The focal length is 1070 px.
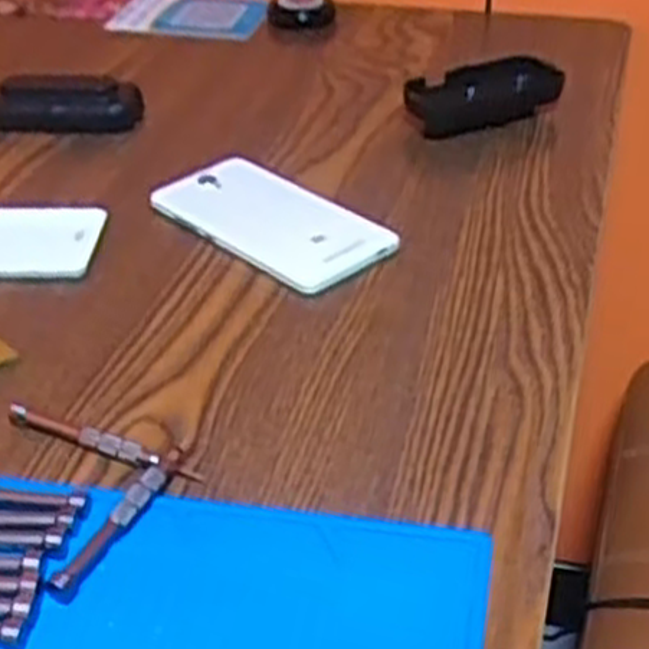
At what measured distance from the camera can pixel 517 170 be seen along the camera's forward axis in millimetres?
721

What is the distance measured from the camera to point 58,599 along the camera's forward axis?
16.36 inches

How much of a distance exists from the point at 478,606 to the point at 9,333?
0.300 meters

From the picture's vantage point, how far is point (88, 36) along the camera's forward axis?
37.83 inches

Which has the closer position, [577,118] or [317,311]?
[317,311]

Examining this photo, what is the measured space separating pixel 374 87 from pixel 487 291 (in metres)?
0.302

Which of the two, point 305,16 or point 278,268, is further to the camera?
point 305,16

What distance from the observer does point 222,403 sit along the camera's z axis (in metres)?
0.520

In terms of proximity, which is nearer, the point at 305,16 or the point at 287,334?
the point at 287,334

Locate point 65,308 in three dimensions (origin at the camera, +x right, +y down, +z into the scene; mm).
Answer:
(-144, -8, 603)

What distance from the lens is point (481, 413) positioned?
1.686 ft

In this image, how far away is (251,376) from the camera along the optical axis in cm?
54.2

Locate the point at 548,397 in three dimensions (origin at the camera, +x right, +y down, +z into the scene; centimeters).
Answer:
(10.8, 3.6, 51.9)

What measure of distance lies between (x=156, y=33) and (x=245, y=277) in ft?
1.333

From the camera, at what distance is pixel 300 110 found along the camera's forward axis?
79.5 centimetres

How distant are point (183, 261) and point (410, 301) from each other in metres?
0.142

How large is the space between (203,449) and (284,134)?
0.350 meters

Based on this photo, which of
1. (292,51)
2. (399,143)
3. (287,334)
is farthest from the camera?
(292,51)

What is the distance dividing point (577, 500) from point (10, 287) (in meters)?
0.856

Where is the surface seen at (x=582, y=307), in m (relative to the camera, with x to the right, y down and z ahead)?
(0.140, -0.009, 0.592)

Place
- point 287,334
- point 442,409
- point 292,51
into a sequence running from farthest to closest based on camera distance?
point 292,51
point 287,334
point 442,409

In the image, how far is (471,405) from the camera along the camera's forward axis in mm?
520

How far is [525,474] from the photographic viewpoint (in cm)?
47.5
